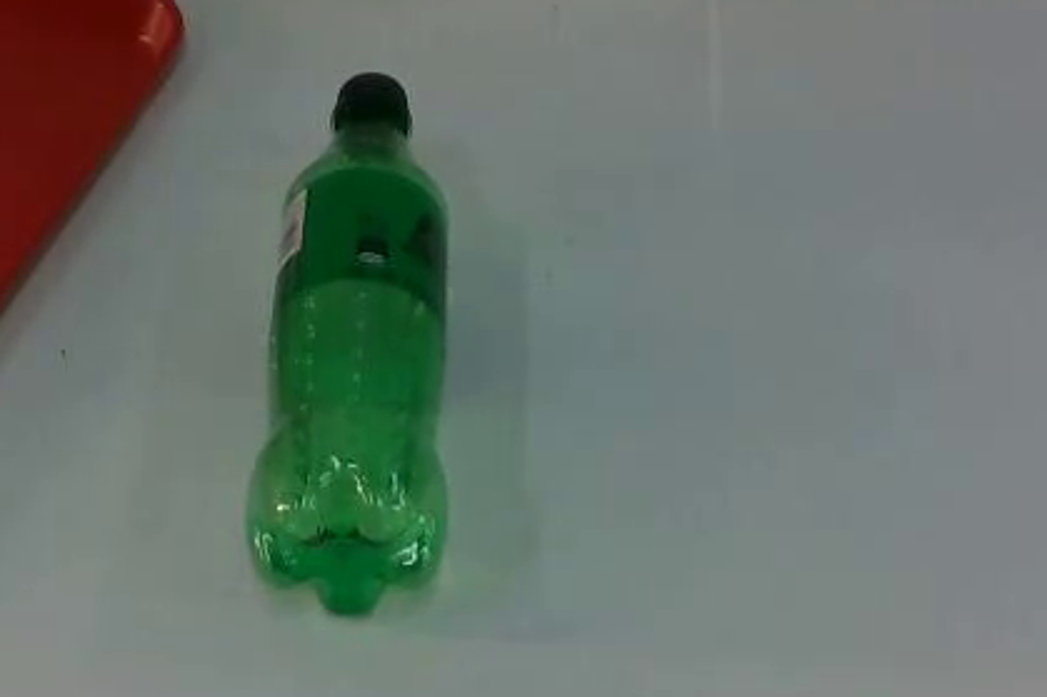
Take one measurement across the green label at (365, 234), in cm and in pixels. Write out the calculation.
Real span ~ 5.5 cm
Opposite edges: (287, 225), (445, 245)
Span in pixels = sqrt((445 - 287)**2 + (245 - 225)**2) = 159 px
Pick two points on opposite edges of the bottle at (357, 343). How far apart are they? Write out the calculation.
Real span ~ 5.6 cm
Opposite edges: (271, 343), (443, 343)
Span in pixels = 443 - 271 = 172 px
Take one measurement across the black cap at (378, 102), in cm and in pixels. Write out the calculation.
Real span ~ 2.7 cm
Opposite edges: (339, 101), (408, 104)
Span in pixels = sqrt((408 - 339)**2 + (104 - 101)**2) = 69 px
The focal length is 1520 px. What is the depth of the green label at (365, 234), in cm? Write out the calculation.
Depth = focal length * real span / span in pixels = 1520 * 5.5 / 159 = 52.6 cm
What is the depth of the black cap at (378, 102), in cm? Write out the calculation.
Depth = focal length * real span / span in pixels = 1520 * 2.7 / 69 = 59.5 cm
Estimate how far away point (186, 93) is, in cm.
66.7
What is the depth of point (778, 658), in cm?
47.0
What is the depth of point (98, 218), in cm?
61.2
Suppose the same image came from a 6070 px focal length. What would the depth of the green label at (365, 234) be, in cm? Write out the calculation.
Depth = focal length * real span / span in pixels = 6070 * 5.5 / 159 = 210.0 cm
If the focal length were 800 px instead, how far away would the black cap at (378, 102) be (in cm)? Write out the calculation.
Depth = focal length * real span / span in pixels = 800 * 2.7 / 69 = 31.3 cm
